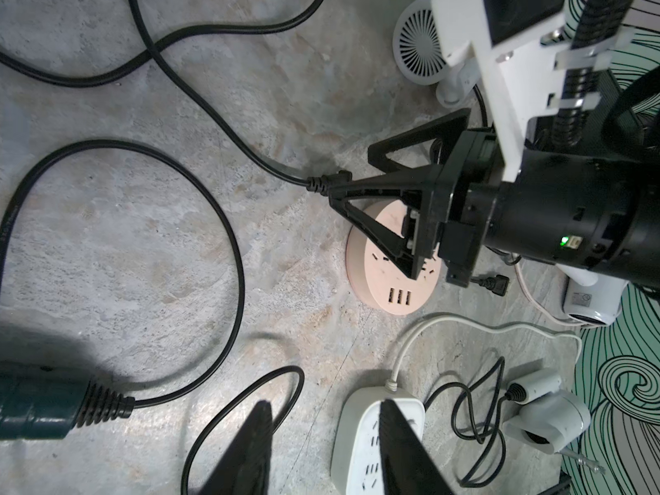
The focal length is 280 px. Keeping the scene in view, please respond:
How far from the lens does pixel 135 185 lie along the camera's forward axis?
0.590 ft

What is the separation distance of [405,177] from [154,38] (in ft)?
0.606

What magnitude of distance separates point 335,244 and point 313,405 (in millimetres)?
143

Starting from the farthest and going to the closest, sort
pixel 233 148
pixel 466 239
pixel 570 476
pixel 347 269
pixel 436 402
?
pixel 570 476 > pixel 436 402 > pixel 347 269 > pixel 233 148 > pixel 466 239

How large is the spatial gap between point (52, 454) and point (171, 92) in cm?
22.6

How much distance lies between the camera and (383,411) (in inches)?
3.31

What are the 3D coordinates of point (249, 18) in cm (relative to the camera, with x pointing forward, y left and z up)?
(21.4, 6.2, 16.4)

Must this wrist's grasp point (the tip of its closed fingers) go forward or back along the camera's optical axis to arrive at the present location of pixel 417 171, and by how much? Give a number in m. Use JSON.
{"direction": "forward", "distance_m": 0.060}

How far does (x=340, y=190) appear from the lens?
0.604 feet

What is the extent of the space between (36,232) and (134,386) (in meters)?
0.106

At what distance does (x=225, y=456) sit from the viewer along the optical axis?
0.066 m

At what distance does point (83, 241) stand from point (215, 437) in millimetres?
162

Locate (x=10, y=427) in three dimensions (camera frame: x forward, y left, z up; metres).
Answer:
(0.130, 0.156, -0.083)

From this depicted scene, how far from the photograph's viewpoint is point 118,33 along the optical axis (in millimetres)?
173

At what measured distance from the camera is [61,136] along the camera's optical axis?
0.160 m

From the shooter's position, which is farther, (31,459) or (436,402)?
(436,402)

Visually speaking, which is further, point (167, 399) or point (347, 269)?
point (347, 269)

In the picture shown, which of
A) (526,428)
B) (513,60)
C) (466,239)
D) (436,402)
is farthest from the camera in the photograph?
(526,428)

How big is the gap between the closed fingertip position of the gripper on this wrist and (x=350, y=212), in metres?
0.123

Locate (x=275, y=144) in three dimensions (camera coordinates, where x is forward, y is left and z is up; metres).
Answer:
(0.229, 0.045, 0.079)

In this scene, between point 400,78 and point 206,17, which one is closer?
point 206,17

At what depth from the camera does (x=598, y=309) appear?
0.496 meters

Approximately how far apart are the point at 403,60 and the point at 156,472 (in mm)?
396

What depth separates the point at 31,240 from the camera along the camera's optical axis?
0.508ft

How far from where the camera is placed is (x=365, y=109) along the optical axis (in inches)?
10.90

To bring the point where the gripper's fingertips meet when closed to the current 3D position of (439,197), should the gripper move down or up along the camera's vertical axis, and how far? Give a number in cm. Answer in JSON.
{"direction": "up", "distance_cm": 7.5}

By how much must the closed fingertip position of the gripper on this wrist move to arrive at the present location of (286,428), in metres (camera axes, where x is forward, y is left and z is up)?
(0.150, 0.037, -0.100)
